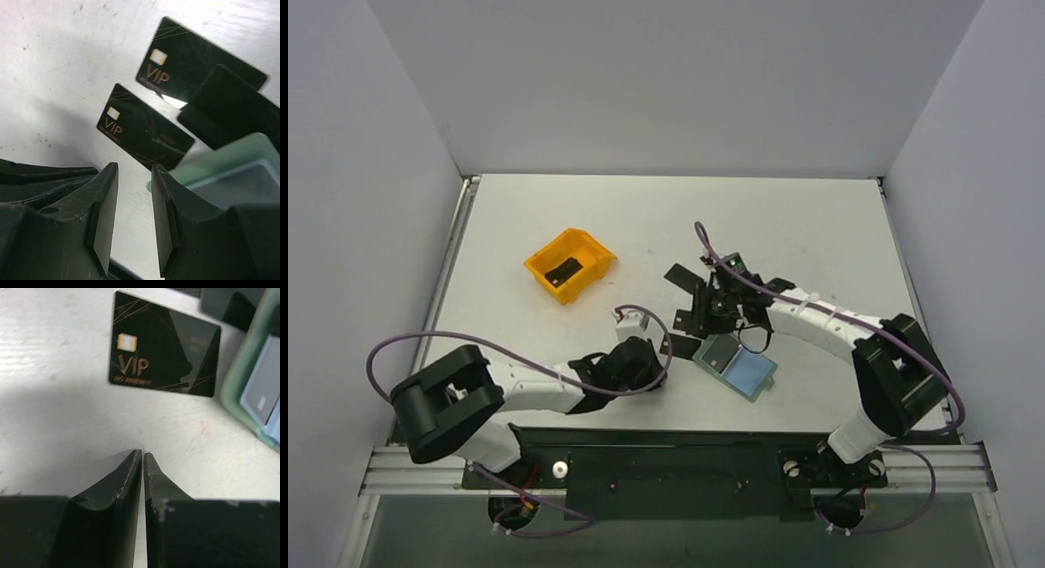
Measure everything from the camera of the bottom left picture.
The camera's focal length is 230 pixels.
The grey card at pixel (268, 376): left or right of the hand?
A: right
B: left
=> A
